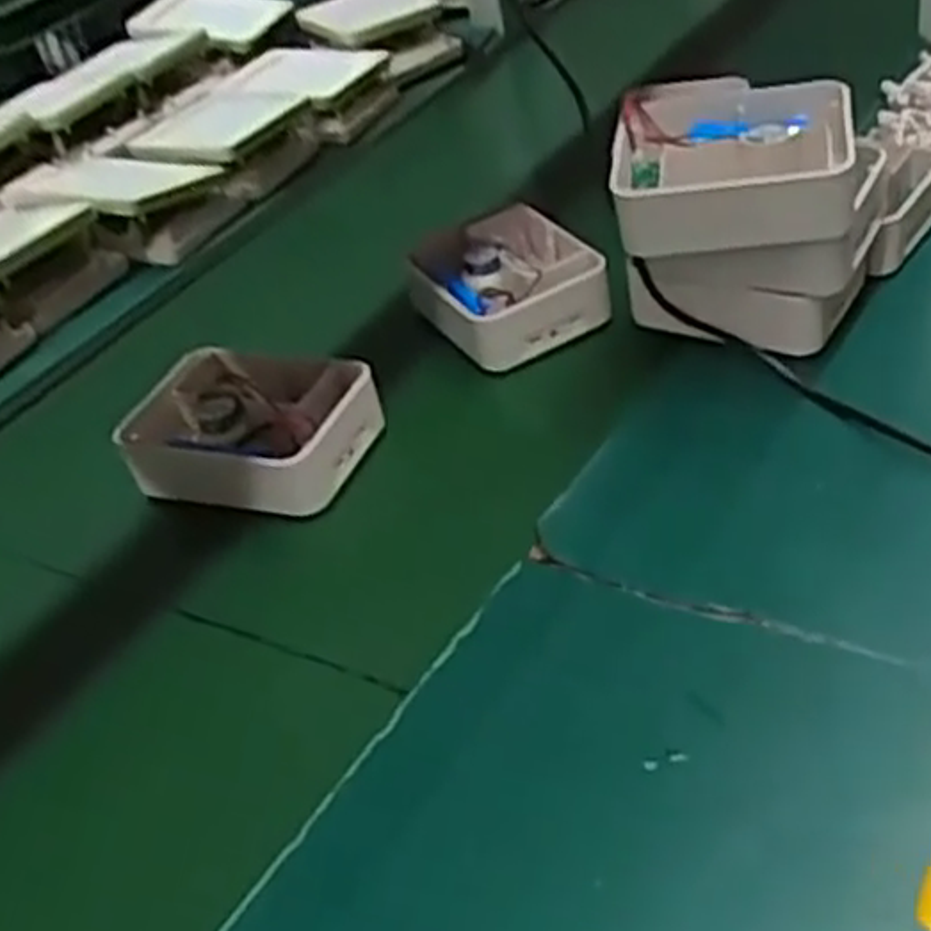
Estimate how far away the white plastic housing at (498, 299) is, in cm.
78.4
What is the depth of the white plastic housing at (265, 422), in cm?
70.2
